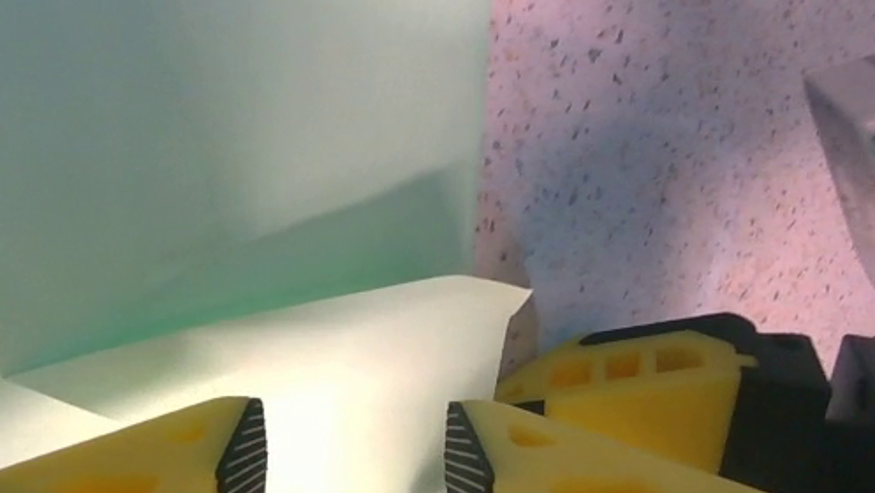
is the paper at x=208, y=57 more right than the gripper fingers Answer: no
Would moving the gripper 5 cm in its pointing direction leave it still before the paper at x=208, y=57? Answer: no
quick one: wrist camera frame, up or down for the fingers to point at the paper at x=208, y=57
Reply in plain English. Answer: To aim directly at the paper at x=208, y=57, the end effector must shift, in its own camera frame, up.
